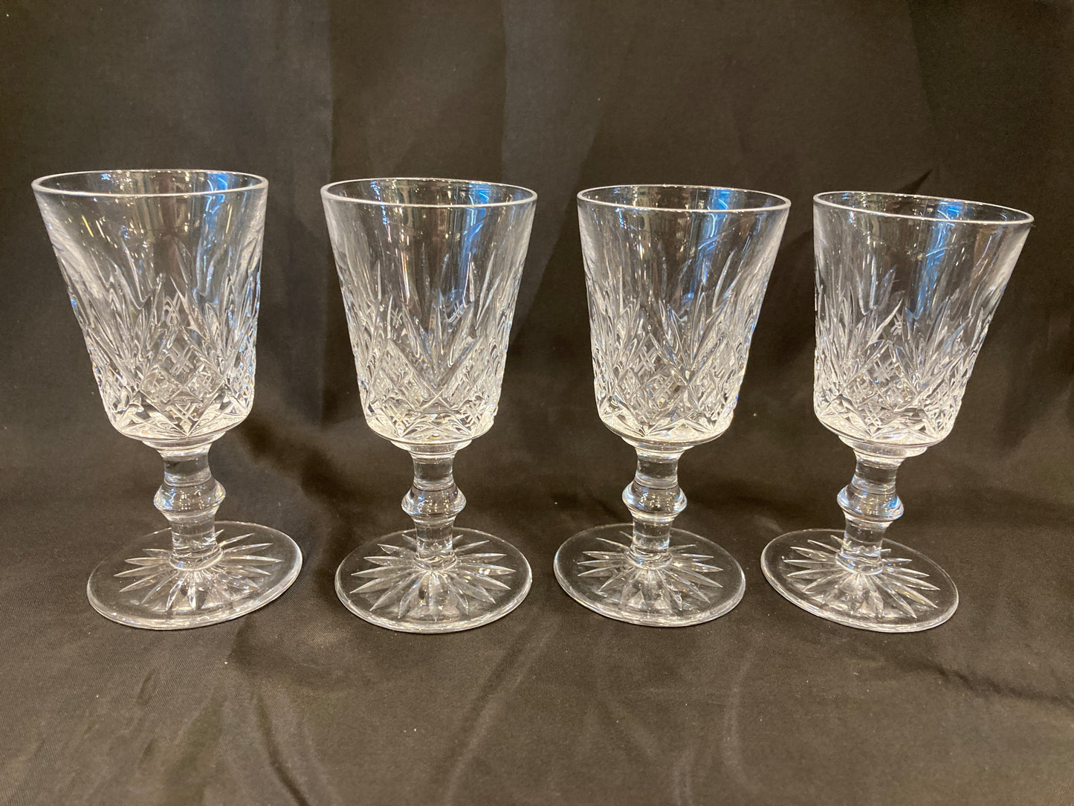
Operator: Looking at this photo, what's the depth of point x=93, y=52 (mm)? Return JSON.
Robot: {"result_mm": 461}
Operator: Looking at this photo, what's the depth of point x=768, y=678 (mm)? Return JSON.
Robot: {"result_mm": 378}
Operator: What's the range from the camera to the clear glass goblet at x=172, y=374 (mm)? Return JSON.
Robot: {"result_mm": 383}
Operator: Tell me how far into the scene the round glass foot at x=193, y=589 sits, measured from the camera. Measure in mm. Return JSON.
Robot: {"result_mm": 408}
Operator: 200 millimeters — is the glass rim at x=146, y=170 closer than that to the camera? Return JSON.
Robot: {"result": false}
